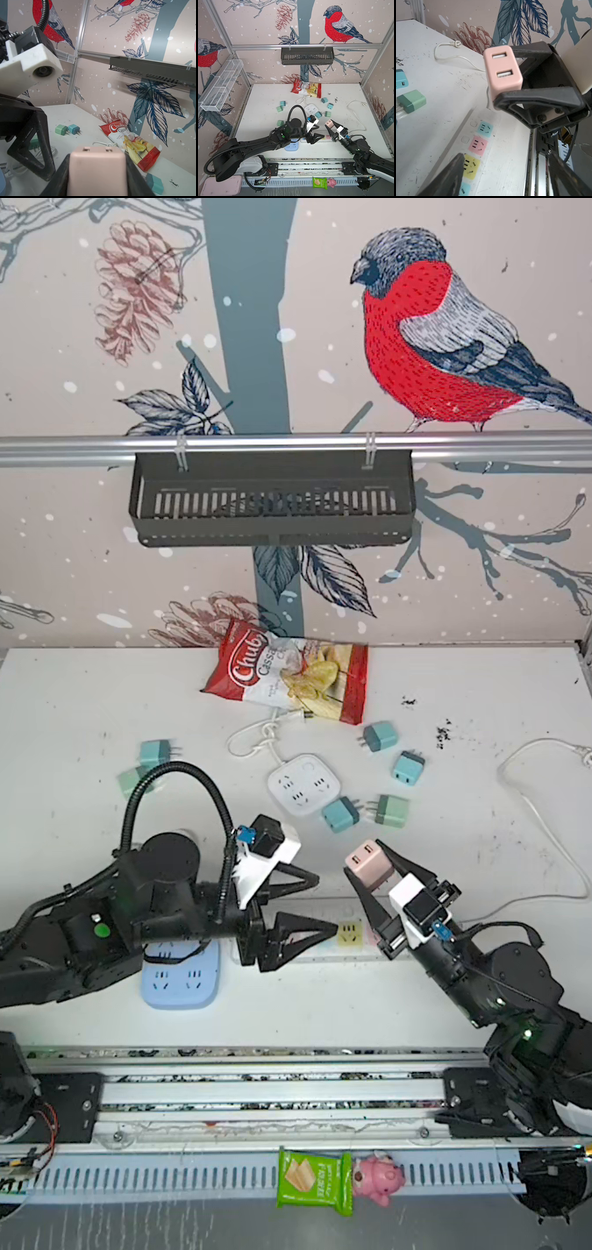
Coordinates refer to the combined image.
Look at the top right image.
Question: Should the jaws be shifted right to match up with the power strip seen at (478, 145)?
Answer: no

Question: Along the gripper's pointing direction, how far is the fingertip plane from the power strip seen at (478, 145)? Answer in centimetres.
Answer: roughly 11.6 cm

